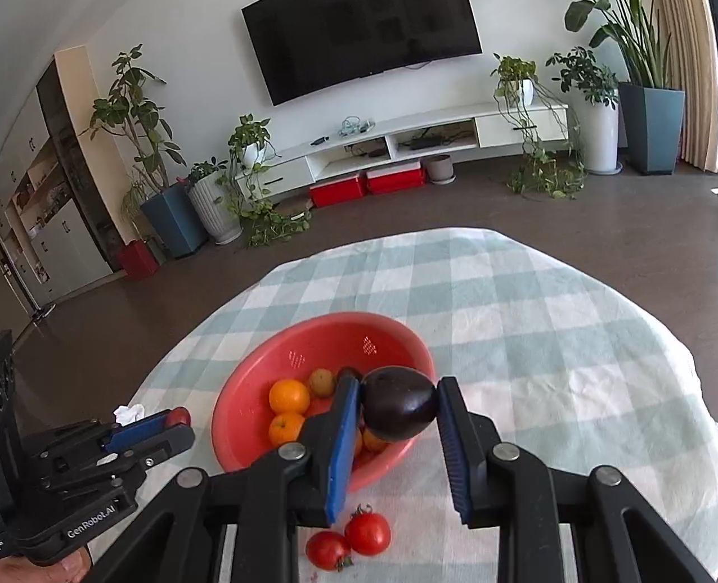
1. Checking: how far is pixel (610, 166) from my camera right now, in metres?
1.584 m
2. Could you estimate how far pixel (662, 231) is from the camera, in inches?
42.6 in
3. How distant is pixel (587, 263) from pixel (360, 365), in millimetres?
1157 mm
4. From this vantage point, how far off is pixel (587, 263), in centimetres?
110.0 cm
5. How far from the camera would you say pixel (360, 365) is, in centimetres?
34.2 cm
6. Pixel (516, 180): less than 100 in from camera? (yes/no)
Yes
